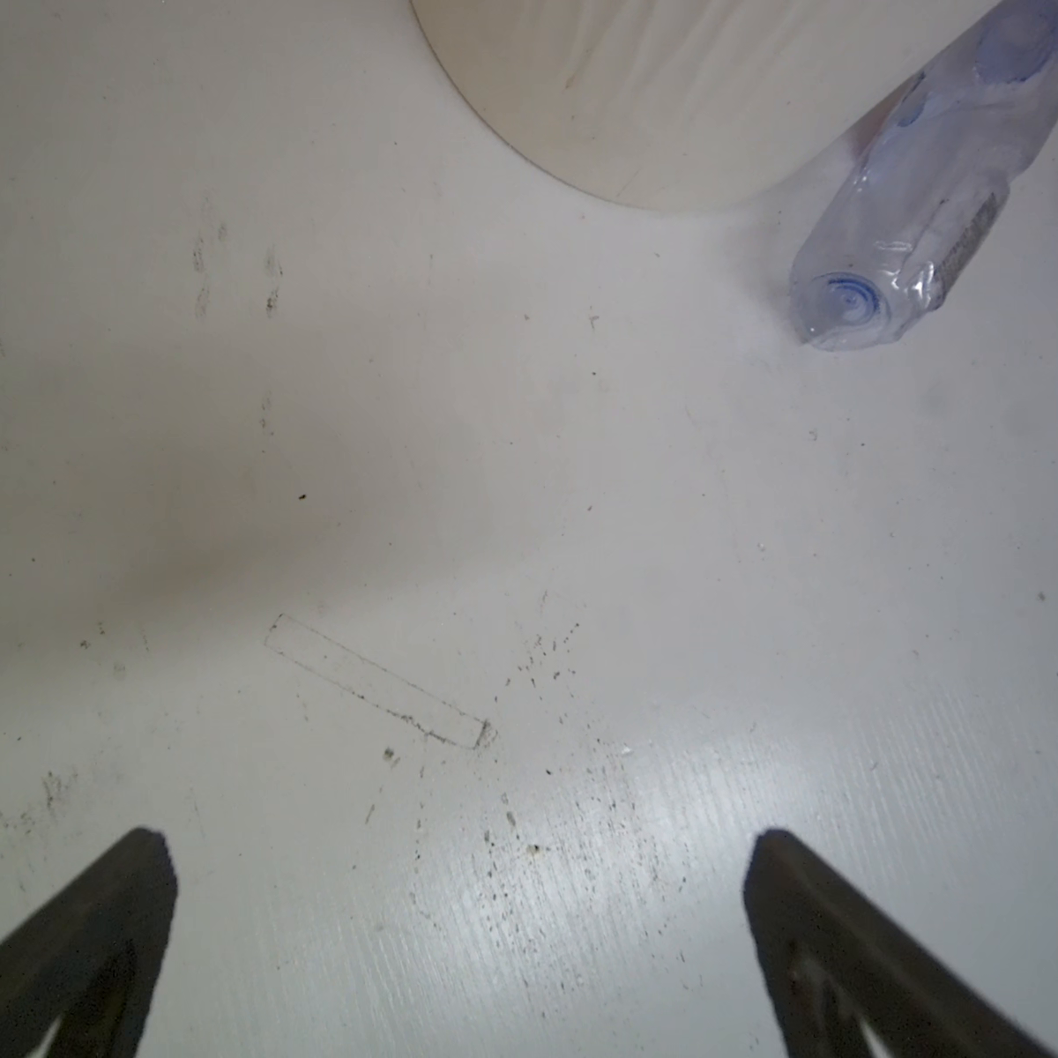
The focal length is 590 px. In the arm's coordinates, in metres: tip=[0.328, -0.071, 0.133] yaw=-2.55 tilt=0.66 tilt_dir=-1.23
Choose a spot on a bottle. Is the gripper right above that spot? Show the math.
Bottle: pixel (913, 211)
Where the gripper would land: (399, 736)
Offset right in the picture ≈ 0.184 m
Offset up in the picture ≈ 0.177 m
Picture right, in the arm's axes = (cos(yaw), sin(yaw)) = (cos(-2.55), sin(-2.55)) = (-0.830, -0.558)
Picture up, in the arm's axes = (-sin(yaw), cos(yaw)) = (0.558, -0.830)
Move = offset right × picture right + offset up × picture up = 0.184 × (-0.830, -0.558) + 0.177 × (0.558, -0.830) = (-0.054, -0.250) m
Goal = tip + move = (0.328, -0.071) + (-0.054, -0.250) = (0.274, -0.321) m
Distance to move = √((-0.054)² + (-0.250)²) = 0.256 m
Lined up (within 0.02 m)? 0.256 ≥ 0.02, so no
